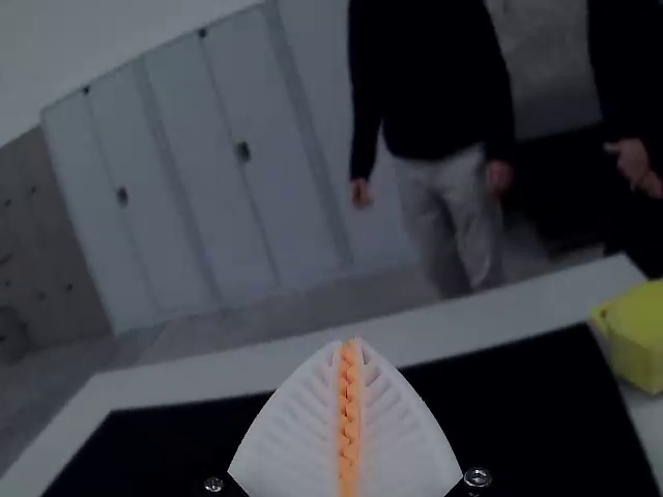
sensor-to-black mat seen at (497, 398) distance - 0.82 m
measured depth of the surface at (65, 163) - 3.74 m
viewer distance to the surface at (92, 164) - 3.72 m
